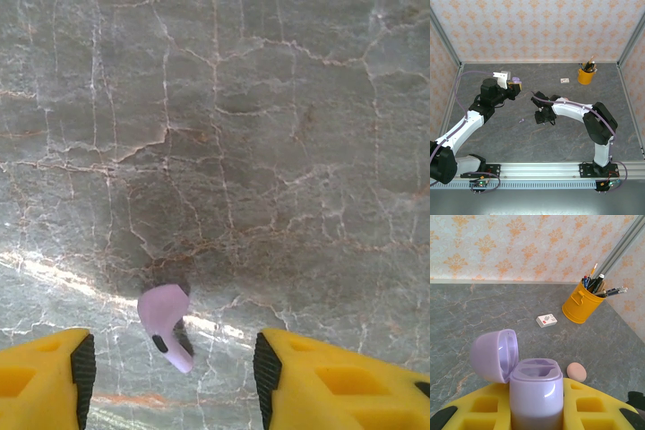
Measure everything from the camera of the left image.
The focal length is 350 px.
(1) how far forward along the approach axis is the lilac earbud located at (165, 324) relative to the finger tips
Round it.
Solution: ~0.01 meters
